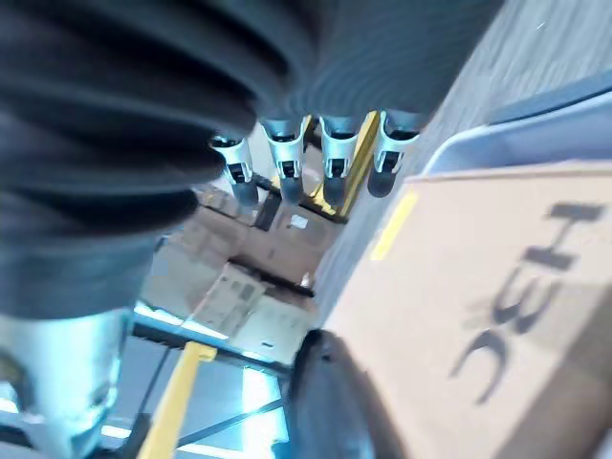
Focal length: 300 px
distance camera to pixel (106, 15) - 5.8 cm
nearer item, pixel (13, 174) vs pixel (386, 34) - Pixel (386, 34)
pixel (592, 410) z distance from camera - 19.6 cm
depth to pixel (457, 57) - 7.5 cm
